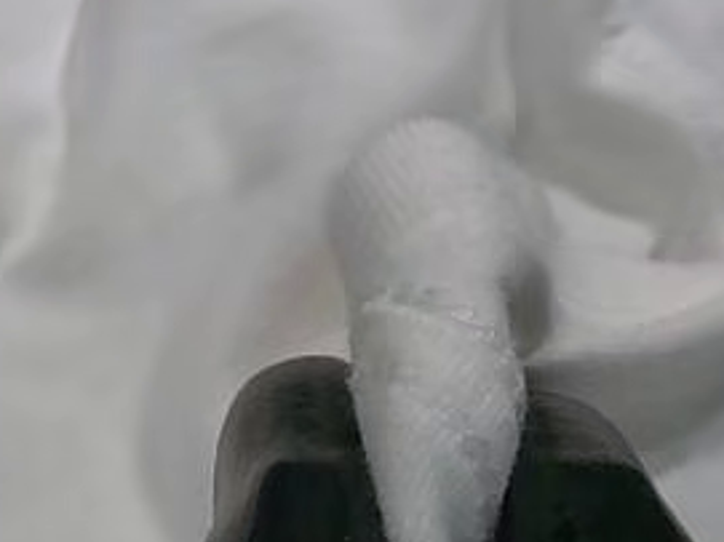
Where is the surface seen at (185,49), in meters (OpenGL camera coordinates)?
(-0.028, 0.034, -0.170)

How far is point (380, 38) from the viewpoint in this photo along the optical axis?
154 millimetres

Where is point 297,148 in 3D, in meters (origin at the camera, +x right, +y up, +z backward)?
(-0.009, 0.016, -0.146)

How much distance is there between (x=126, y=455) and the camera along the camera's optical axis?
0.13 metres

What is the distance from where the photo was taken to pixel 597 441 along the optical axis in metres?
0.07

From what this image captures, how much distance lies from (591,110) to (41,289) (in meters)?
0.08

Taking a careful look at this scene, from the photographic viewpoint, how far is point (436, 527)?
0.224ft

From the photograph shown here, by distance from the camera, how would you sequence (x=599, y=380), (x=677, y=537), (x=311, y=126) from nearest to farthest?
1. (x=677, y=537)
2. (x=599, y=380)
3. (x=311, y=126)

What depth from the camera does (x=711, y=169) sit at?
0.14m

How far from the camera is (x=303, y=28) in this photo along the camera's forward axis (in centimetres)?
16.2

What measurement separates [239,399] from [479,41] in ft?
0.27

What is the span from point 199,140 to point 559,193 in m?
0.05

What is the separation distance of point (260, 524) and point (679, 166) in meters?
0.09

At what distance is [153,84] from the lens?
16.7 centimetres

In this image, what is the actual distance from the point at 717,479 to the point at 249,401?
68 millimetres

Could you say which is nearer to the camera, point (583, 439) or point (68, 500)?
point (583, 439)

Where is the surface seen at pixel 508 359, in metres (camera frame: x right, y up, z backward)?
(0.010, -0.006, -0.077)

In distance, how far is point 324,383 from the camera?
78mm

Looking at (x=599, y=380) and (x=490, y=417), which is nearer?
(x=490, y=417)

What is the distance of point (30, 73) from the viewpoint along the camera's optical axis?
0.18 meters

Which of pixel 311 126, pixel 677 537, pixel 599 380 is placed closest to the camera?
pixel 677 537

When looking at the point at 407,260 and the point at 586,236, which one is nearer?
the point at 407,260

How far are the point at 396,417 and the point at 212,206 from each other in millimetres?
82
